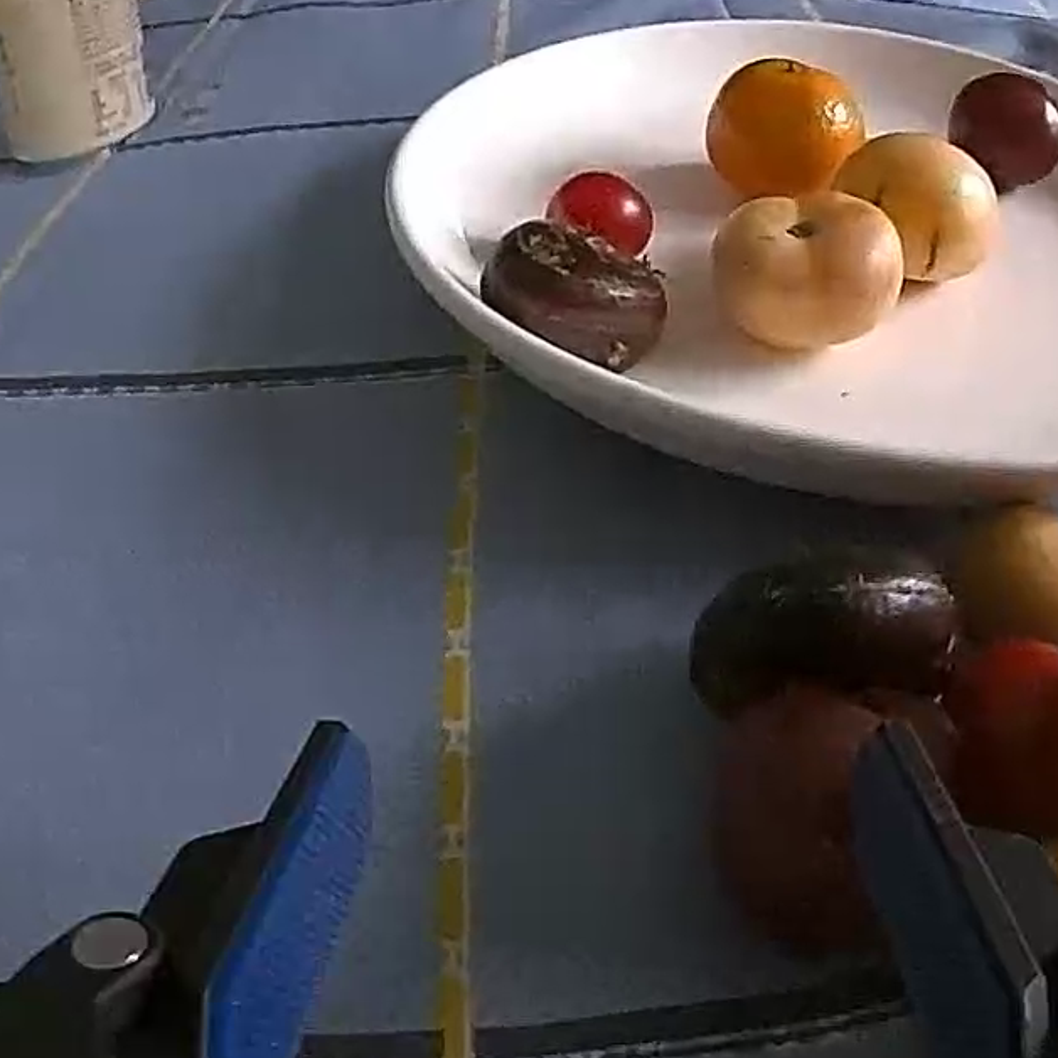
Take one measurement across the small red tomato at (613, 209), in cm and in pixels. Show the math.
Actual size ≈ 2.6 cm
Endpoints: (560, 185), (653, 228)
Apparent size = √((653 − 560)² + (228 − 185)²) = 102 px
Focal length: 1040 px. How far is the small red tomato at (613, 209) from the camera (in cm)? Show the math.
Distance = focal length × actual size ÷ apparent size = 1040 × 2.6 ÷ 102 = 26.5 cm
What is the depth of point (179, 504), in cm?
21.2
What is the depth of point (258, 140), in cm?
35.5
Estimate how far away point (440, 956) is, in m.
0.142
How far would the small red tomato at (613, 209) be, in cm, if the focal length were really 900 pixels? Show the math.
Distance = focal length × actual size ÷ apparent size = 900 × 2.6 ÷ 102 = 22.9 cm
